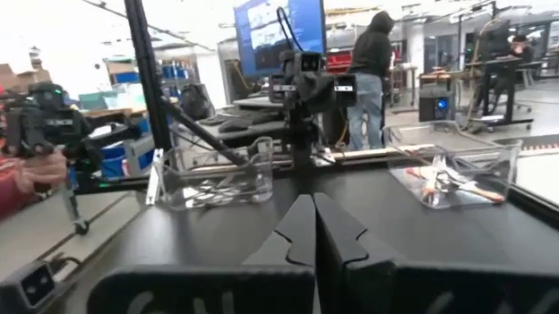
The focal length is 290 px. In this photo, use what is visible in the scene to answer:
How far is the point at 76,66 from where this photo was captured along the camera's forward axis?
3728 millimetres

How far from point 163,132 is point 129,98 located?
2.224 metres

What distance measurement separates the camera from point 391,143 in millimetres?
697

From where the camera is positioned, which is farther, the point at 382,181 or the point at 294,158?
the point at 294,158

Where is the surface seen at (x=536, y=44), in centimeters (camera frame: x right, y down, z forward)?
(356.7, -156.9, 398.3)

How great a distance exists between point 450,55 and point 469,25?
463 mm

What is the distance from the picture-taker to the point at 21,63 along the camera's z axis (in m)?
3.290

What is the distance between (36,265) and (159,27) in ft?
13.986

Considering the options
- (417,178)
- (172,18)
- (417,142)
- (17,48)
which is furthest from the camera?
(172,18)

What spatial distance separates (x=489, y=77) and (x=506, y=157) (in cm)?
449.4

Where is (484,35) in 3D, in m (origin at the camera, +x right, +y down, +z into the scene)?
(2.925, -1.742, 4.094)

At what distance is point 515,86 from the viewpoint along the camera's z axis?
405.1 centimetres

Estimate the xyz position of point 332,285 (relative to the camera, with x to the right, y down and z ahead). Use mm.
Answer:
(14, 33, 73)

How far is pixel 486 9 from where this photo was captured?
413.5cm

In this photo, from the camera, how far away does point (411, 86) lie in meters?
4.649

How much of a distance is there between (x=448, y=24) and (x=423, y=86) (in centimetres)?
109.6

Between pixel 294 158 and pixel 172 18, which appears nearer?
pixel 294 158

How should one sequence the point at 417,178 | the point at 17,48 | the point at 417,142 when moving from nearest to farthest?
the point at 417,178, the point at 417,142, the point at 17,48

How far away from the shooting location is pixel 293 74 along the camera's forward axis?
2.091 ft

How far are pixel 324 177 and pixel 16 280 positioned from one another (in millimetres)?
571

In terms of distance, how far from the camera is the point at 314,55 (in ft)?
1.966

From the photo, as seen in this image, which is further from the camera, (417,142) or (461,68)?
(461,68)

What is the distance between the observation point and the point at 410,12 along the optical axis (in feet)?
14.617
